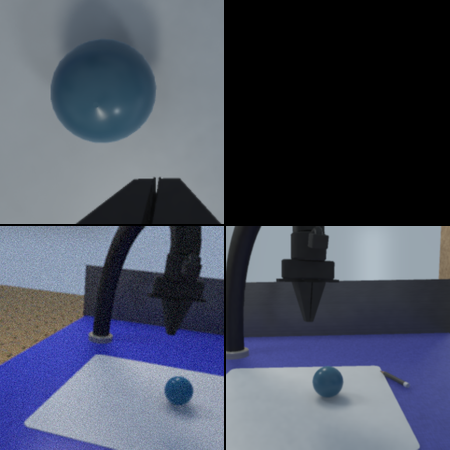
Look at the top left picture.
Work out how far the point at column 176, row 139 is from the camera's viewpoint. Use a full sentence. The distance from the camera to the point at column 176, row 139 is 31.8 cm.
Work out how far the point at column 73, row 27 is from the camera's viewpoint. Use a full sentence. The distance from the camera to the point at column 73, row 27 is 30.3 cm.
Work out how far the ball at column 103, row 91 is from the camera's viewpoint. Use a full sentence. The distance from the camera to the ball at column 103, row 91 is 24.6 cm.
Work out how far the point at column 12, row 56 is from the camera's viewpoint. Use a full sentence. The distance from the camera to the point at column 12, row 56 is 31.5 cm.
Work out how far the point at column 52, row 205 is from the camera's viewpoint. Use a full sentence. The distance from the camera to the point at column 52, row 205 is 34.5 cm.
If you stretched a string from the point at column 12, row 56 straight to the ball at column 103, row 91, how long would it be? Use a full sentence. The direct distance between the point at column 12, row 56 and the ball at column 103, row 91 works out to 9.9 cm.
